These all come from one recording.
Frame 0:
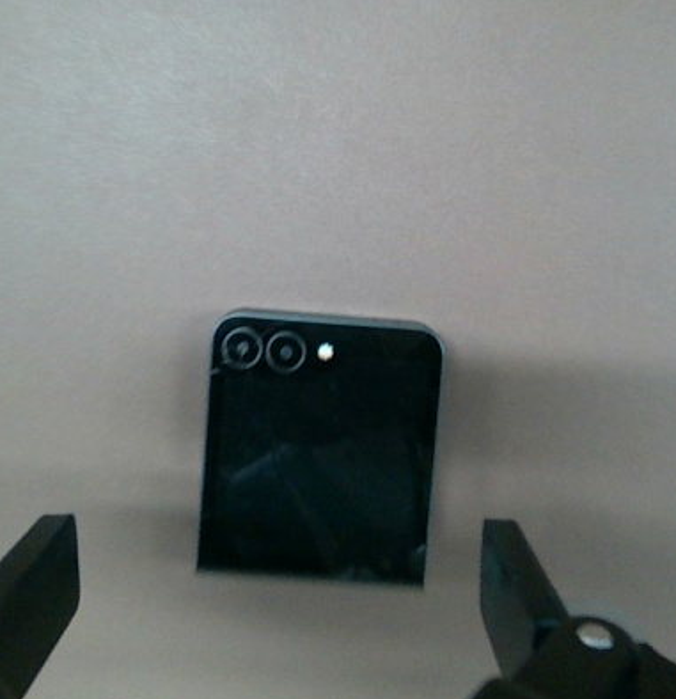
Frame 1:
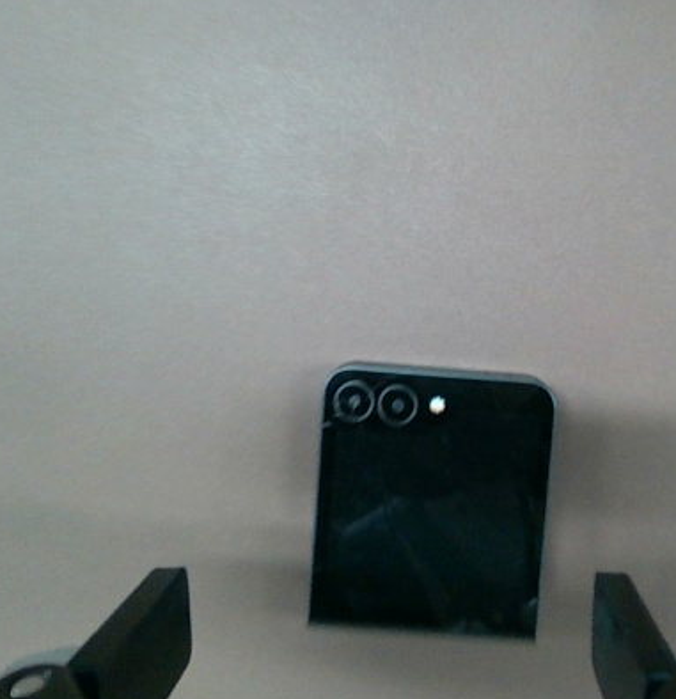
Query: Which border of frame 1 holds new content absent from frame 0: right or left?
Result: left
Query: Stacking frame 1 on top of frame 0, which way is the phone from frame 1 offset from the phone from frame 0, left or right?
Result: right
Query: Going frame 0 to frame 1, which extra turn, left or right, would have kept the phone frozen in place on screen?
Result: right
